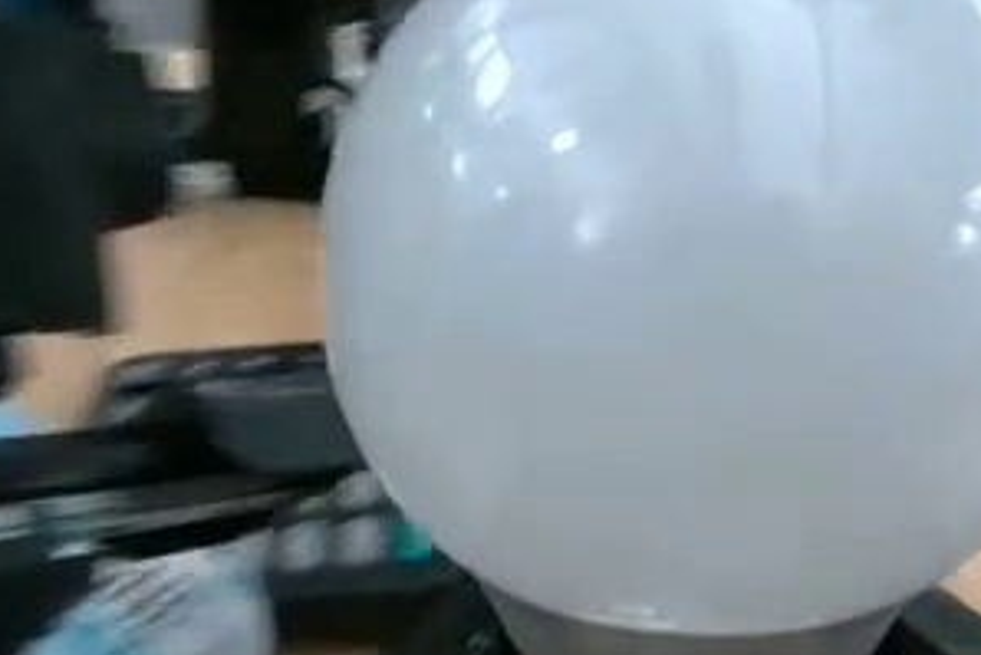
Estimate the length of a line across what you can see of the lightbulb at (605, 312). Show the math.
Actual size ~ 4.9 cm
Edges: (339, 141), (976, 550)
Size in pixels = sqrt((976 - 339)**2 + (550 - 141)**2) = 757 px
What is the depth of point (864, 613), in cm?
7.0
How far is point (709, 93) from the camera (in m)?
0.061
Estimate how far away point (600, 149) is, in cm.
6.1
